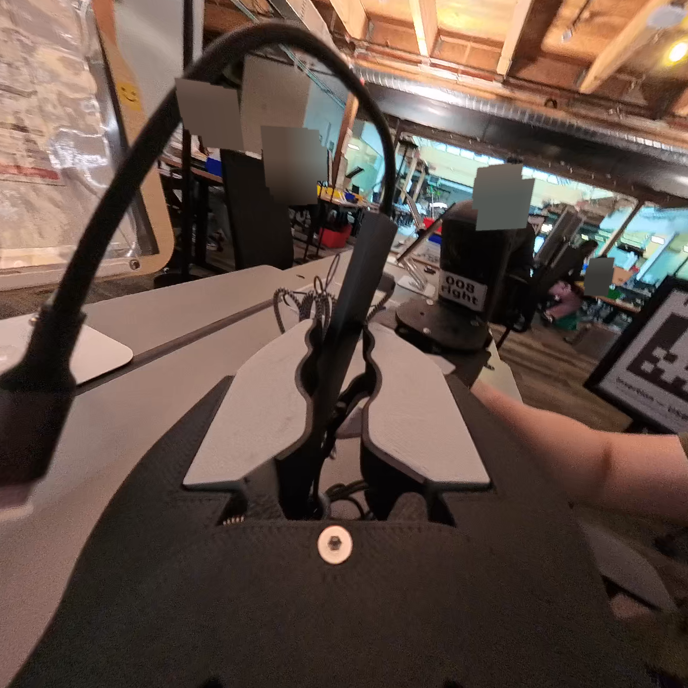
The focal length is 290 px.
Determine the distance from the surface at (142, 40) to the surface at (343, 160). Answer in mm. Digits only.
3091
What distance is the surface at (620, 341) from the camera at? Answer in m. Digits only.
0.690
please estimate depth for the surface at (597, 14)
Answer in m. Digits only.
3.342
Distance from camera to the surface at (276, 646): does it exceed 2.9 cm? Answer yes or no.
yes
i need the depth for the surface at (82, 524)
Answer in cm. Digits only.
22.3
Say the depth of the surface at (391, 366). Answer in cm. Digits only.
9.8
